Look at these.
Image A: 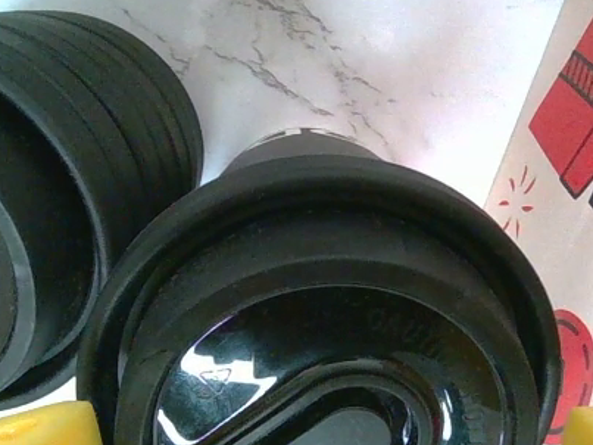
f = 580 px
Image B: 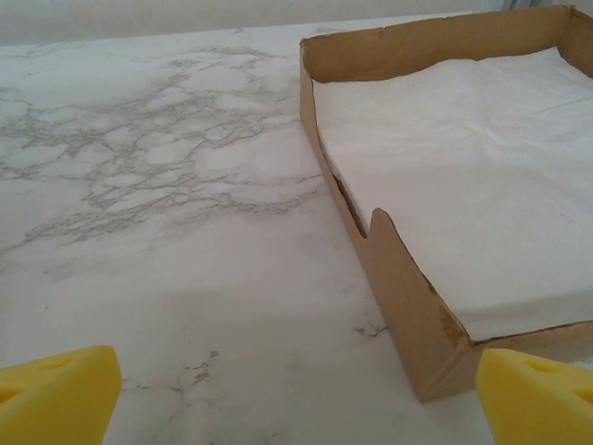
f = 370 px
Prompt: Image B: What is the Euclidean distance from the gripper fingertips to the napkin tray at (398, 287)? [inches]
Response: 2.5 inches

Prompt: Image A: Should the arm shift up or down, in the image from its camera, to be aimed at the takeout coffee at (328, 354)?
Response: Up

